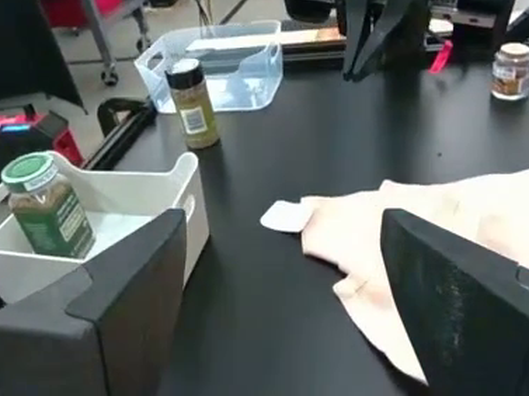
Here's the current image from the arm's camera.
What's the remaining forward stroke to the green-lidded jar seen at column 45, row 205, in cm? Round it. 25 cm ahead.
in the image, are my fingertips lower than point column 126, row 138 Yes.
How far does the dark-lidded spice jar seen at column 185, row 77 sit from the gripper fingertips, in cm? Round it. 43 cm in a straight line.
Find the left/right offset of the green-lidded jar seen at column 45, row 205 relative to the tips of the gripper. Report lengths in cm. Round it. Best guess: 18 cm left.
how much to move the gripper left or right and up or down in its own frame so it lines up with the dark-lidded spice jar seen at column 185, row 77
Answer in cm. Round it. It's 8 cm left and 5 cm down.
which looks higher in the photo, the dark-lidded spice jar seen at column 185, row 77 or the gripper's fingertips In the photo, the dark-lidded spice jar seen at column 185, row 77 appears higher than the gripper's fingertips.
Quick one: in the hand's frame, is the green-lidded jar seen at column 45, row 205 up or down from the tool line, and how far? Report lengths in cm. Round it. Go 13 cm down.
